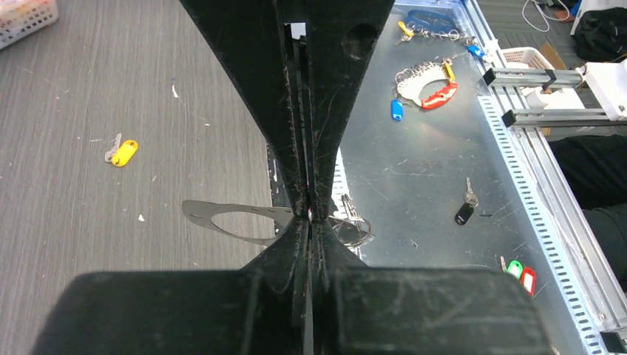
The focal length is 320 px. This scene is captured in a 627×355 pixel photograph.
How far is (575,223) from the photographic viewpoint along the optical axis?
597 millimetres

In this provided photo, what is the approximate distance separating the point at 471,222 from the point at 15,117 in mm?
759

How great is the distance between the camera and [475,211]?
0.567m

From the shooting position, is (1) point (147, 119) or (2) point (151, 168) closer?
(2) point (151, 168)

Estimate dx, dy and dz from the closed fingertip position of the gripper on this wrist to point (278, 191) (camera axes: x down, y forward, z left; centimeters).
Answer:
(0.2, 36.8, 5.4)

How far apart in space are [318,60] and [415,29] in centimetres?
78.0

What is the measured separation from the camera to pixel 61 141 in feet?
1.595

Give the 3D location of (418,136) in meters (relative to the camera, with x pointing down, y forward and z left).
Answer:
(-0.083, 0.617, -0.204)

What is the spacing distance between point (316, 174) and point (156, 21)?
673 millimetres

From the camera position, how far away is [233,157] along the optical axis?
0.528m

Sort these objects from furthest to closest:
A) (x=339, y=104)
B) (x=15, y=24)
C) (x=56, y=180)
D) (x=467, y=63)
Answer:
1. (x=467, y=63)
2. (x=15, y=24)
3. (x=56, y=180)
4. (x=339, y=104)

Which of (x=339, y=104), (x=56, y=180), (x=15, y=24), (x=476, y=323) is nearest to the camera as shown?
(x=476, y=323)

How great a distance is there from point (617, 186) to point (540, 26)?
2210mm

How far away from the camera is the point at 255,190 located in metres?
0.511

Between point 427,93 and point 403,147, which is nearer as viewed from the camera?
point 403,147

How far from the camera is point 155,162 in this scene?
50.0cm

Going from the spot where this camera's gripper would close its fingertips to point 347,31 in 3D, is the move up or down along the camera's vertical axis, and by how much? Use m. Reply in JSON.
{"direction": "up", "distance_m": 0.052}

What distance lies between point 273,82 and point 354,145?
507 millimetres

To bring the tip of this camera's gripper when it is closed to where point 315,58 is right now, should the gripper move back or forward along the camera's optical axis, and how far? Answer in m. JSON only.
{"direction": "back", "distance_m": 0.072}

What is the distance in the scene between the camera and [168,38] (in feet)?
2.003

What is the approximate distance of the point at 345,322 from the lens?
3.4 cm

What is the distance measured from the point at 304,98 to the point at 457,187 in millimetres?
560

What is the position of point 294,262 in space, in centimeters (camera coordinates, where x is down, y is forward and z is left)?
(2.3, 8.7, 0.5)

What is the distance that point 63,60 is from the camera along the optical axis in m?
0.547

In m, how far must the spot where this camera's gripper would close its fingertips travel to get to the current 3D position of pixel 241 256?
0.343

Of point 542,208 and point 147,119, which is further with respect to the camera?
point 542,208

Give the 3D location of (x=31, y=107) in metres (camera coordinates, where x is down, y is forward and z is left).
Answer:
(-0.114, 0.500, 0.446)
